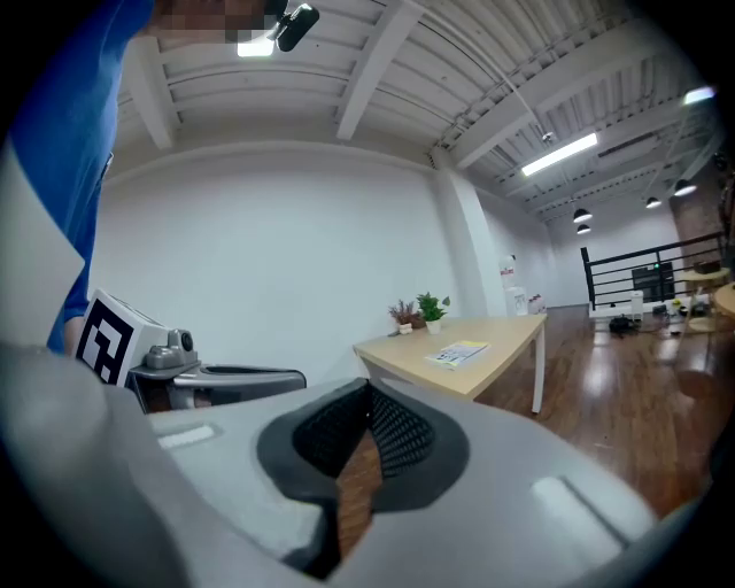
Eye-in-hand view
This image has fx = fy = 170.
Operator: Pixel (232, 325) and pixel (434, 160): which one is nearer to the camera?
Robot: pixel (232, 325)
Operator: Depth difference? pixel (478, 289) vs. pixel (285, 332). Report lengths in m. Leave out the unit.
Robot: 0.64
Operator: What's the distance from my viewpoint to pixel (314, 324) in m? Leave out the unit.
Robot: 1.25
Operator: Which of pixel (304, 216) and pixel (519, 260) is at the greater distance from the camera?
Robot: pixel (519, 260)
Operator: how far is pixel (285, 332) from pixel (232, 325) in real life
Report lengths in m. Leave out the unit.
Robot: 0.38
Operator: What's the distance between pixel (304, 216) and pixel (314, 324) in m? Leave out the unit.
Robot: 0.88
